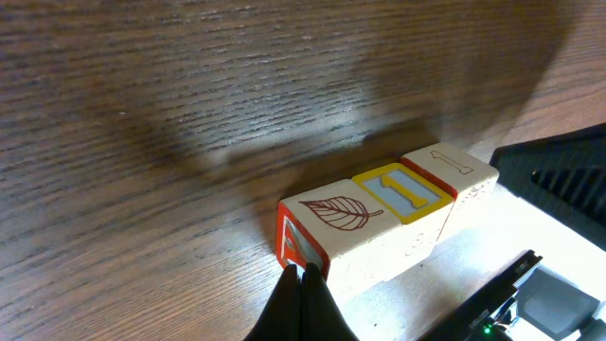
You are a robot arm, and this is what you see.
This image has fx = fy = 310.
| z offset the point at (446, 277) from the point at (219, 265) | 183 mm |
